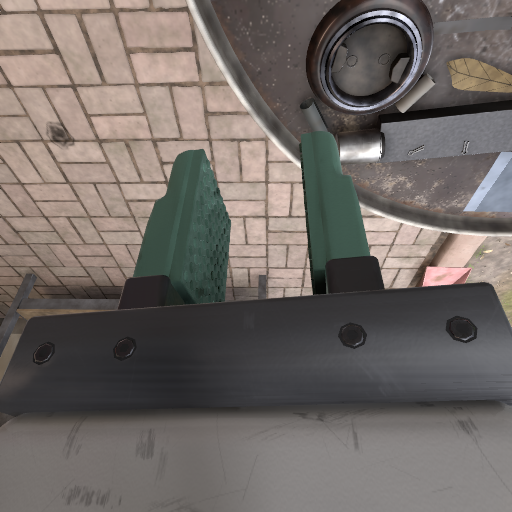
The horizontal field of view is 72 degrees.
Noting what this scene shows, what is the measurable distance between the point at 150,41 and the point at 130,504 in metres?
1.219

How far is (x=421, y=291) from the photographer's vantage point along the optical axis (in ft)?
0.212

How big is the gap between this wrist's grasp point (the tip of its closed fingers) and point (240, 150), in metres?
1.268

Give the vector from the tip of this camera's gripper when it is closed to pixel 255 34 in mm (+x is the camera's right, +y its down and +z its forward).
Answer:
(-2, -114, 95)

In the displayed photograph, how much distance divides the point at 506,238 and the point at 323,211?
6.598ft

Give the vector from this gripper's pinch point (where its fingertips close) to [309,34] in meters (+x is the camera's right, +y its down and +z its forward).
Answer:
(0.032, -0.113, 0.094)

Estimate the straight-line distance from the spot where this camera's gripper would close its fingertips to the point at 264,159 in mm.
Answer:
1285

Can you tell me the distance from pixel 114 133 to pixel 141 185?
253 mm

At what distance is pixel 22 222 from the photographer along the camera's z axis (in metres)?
1.704

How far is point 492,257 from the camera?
183.3 cm

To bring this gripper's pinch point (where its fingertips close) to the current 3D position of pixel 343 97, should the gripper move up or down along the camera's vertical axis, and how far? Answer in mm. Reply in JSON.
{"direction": "up", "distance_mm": 83}

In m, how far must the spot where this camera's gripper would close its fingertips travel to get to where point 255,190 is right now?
1.393

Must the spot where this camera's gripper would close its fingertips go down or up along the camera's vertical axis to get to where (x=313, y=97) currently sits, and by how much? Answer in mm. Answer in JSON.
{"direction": "up", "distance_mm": 88}

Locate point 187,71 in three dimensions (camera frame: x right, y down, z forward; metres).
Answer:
(-0.213, -0.574, 1.102)

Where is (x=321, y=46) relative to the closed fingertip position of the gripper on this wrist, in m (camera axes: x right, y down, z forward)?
(0.039, -0.105, 0.093)

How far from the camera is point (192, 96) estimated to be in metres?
1.167

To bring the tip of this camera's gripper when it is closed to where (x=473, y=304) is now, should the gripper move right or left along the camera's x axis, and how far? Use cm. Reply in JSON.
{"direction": "right", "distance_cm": 3.6}

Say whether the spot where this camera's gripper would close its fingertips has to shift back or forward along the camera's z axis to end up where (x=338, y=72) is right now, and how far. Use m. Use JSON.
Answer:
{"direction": "forward", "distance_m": 0.110}

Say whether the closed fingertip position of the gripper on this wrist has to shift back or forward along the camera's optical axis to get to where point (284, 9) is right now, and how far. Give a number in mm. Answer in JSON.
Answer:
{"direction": "forward", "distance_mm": 83}

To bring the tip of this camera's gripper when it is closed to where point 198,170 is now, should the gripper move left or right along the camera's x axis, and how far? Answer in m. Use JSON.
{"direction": "left", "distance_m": 0.020}
